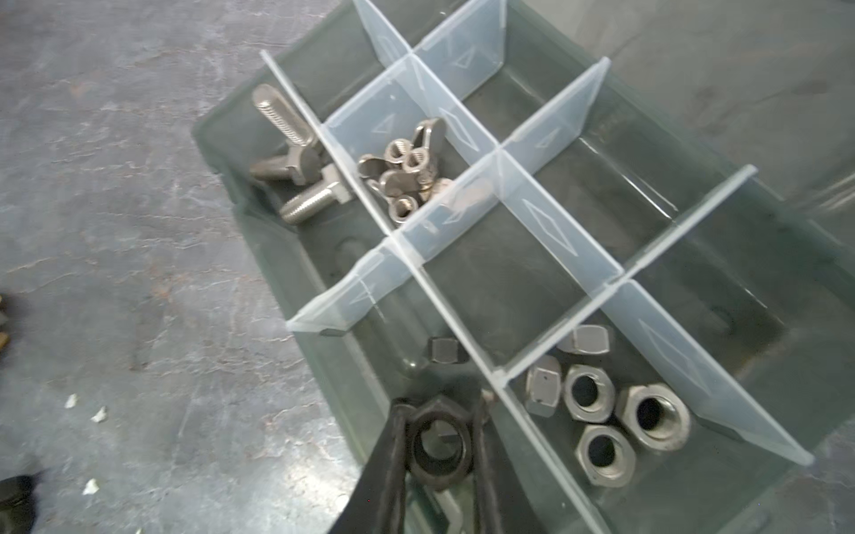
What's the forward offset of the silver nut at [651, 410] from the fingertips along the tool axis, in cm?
3.3

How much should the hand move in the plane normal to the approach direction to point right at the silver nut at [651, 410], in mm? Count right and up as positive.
(100, -32)

